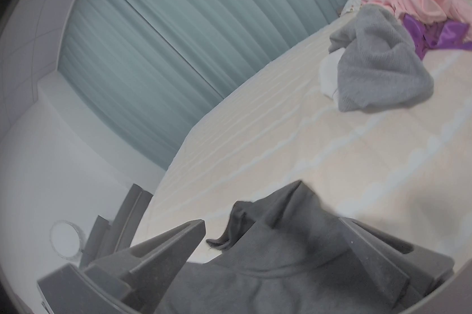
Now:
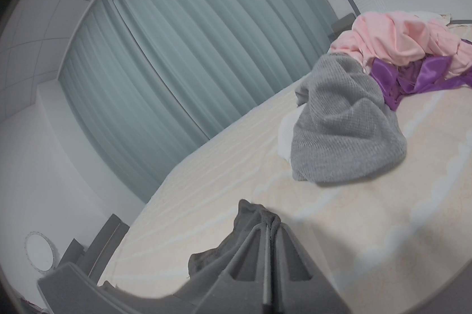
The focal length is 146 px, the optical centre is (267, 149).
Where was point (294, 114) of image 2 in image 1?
[332, 57]
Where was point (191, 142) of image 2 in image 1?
[205, 102]
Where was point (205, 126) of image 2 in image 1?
[218, 86]
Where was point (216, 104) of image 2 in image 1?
[229, 62]
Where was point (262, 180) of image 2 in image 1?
[307, 115]
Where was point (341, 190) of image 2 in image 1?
[387, 114]
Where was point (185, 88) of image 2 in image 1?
[195, 48]
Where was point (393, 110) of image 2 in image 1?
[420, 58]
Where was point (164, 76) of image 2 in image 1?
[172, 38]
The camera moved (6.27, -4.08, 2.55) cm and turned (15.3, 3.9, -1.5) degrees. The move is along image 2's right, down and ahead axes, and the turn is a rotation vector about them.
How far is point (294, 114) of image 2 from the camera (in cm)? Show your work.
In image 1: (332, 57)
Lens distortion: too large to triangulate
Depth ≈ 25.9 cm
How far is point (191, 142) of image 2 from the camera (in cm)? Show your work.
In image 1: (205, 102)
Lens distortion: too large to triangulate
Depth ≈ 141.7 cm
